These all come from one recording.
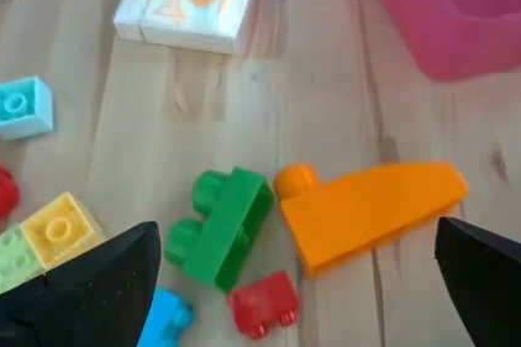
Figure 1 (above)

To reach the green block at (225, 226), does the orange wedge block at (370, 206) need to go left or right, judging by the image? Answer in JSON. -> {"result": "left"}
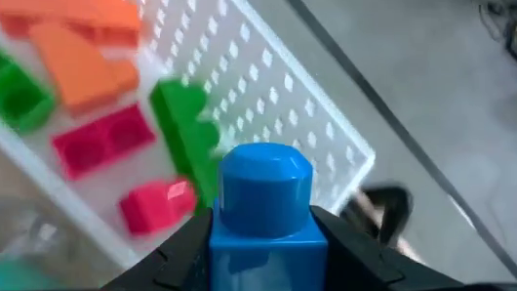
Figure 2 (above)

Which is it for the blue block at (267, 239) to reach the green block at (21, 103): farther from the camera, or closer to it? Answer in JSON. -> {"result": "farther"}
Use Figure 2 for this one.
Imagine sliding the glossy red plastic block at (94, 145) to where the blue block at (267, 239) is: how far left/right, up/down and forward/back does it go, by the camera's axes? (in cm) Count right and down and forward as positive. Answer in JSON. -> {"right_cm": 10.5, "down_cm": 3.5, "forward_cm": -13.3}
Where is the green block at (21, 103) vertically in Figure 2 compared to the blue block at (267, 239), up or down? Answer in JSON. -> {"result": "up"}
